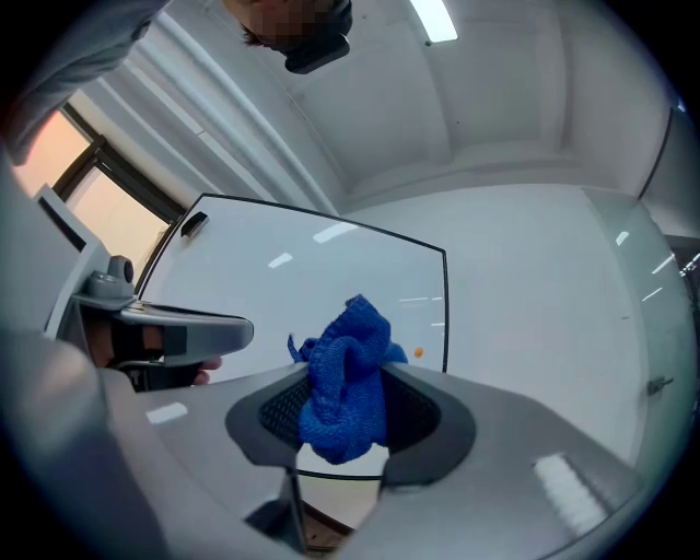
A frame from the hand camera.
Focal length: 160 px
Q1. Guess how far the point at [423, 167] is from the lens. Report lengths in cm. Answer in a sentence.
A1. I'd estimate 161.4 cm.

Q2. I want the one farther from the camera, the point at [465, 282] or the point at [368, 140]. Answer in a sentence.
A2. The point at [368, 140], it's more distant.

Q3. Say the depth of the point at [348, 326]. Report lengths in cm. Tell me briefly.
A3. Depth: 9.7 cm.

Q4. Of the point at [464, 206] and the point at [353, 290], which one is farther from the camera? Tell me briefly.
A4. Farther: the point at [464, 206]

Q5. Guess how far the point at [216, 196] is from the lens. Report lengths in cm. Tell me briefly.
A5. Around 61.3 cm.

